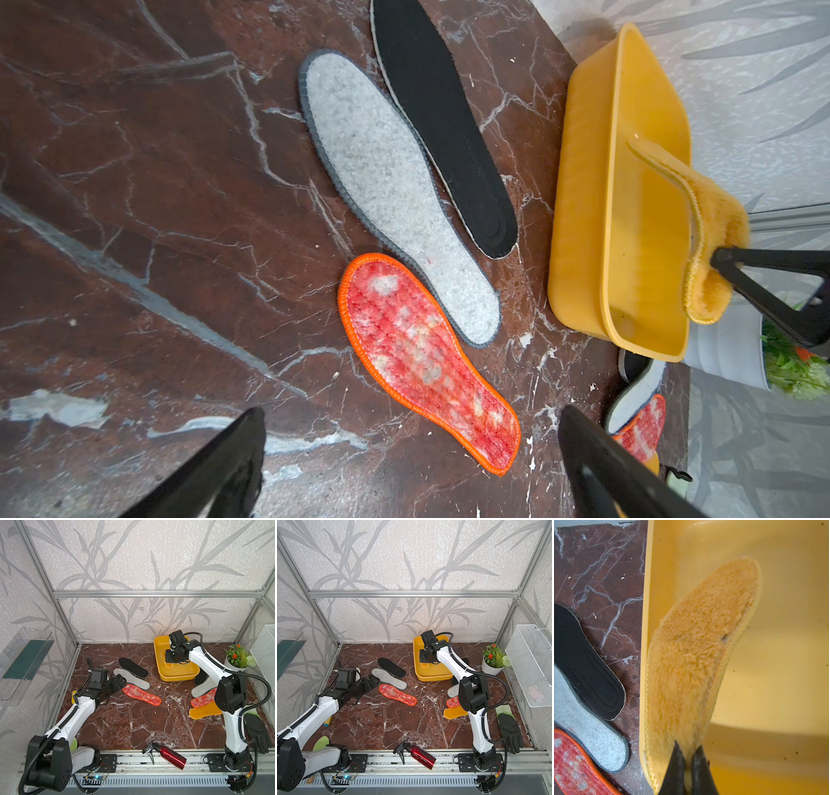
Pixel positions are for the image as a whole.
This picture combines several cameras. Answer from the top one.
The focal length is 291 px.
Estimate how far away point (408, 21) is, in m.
0.243
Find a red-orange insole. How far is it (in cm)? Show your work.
Location: (426, 357)
Opposite edges: (389, 395), (460, 344)
Size in the image = sqrt((460 - 389)**2 + (395 - 344)**2) = 87 px
Real size ~ 7.2 cm
Depth = focal length * real size / size in the image = 291 * 7.2 / 87 = 24.1 cm
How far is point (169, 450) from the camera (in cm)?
15.0
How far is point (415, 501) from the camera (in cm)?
22.9
